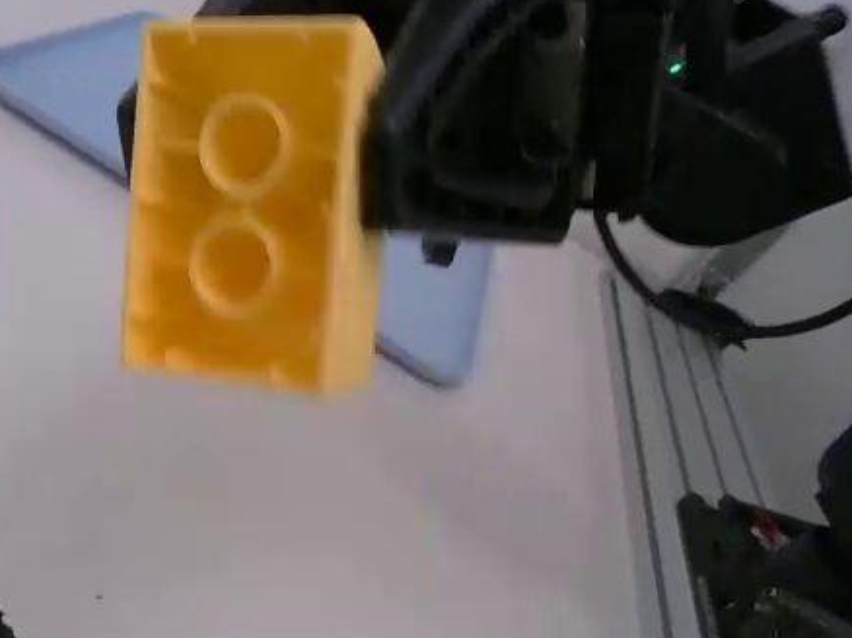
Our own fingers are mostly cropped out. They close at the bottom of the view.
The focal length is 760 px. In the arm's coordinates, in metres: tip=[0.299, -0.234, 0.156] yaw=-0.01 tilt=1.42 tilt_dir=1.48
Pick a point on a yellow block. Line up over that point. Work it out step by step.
Yellow block: pixel (255, 267)
Spot straight below the gripper: below the image
Offset right in the image ≈ -0.029 m
Offset up in the image ≈ 0.032 m
Image right, in the arm's axes = (cos(yaw), sin(yaw)) = (cos(-0.01), sin(-0.01)) = (1.000, -0.010)
Image up, in the arm's axes = (-sin(yaw), cos(yaw)) = (0.010, 1.000)
Move = offset right × image right + offset up × image up = -0.029 × (1.000, -0.010) + 0.032 × (0.010, 1.000) = (-0.029, 0.032) m
Goal = tip + move = (0.299, -0.234) + (-0.029, 0.032) = (0.270, -0.202) m
Length of the move = √((-0.029)² + 0.032²) = 0.043 m
Lined up already (within 0.02 m)? 0.043 ≥ 0.02, so no
